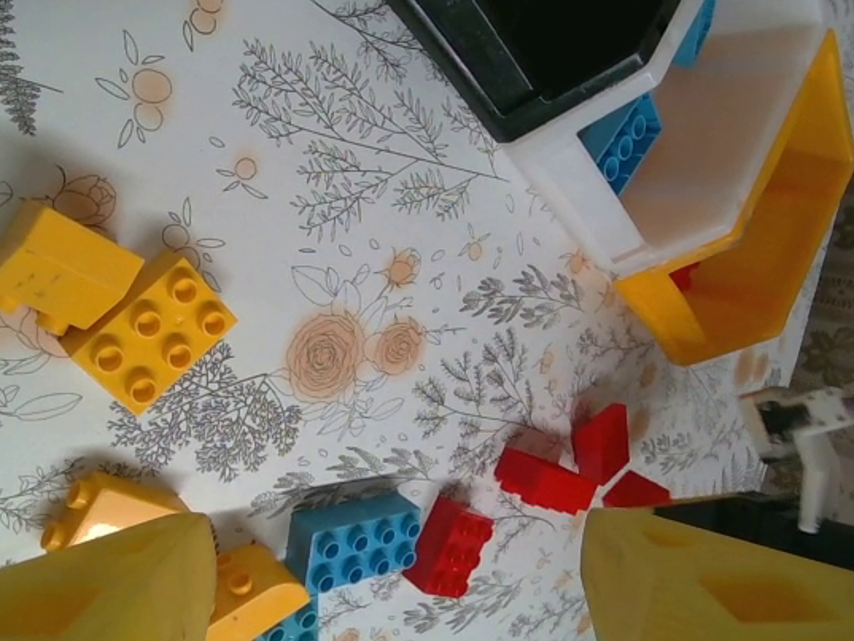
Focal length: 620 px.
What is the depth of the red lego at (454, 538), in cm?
32.3
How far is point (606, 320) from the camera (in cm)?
41.1
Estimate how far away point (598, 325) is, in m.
0.41
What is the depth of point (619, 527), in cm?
8.1
